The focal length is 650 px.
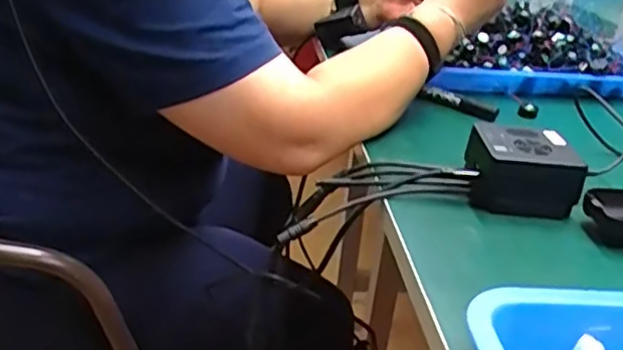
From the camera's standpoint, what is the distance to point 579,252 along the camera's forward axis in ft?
1.573

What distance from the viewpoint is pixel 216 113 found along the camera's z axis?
588mm

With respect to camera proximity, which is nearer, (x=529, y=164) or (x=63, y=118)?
(x=529, y=164)

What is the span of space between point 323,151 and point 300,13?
0.461m

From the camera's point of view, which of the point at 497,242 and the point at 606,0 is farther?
the point at 606,0

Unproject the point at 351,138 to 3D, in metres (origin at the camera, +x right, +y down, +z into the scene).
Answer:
(0.037, -0.034, 0.612)

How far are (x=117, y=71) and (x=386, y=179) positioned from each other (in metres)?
0.286

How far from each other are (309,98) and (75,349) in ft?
1.647

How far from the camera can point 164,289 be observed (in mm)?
839

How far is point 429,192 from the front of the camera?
0.526 meters

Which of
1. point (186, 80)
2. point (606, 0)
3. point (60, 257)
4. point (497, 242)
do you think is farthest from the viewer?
point (606, 0)

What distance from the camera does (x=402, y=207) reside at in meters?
0.519

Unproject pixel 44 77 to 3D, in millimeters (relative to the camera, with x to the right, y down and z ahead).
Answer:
(-265, -96, 648)

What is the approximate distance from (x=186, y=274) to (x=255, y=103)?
340mm

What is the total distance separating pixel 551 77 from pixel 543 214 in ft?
1.051

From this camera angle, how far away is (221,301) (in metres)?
0.699

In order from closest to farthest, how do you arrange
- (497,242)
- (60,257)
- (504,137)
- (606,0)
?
(497,242)
(504,137)
(60,257)
(606,0)

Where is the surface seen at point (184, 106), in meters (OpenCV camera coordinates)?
(-0.113, -0.061, 0.581)

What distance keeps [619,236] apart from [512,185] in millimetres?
88

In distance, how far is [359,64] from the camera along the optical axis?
617mm

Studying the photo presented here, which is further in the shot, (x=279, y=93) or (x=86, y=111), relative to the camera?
(x=86, y=111)

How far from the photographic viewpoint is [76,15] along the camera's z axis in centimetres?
55.5

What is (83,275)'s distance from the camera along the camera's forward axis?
68.1cm
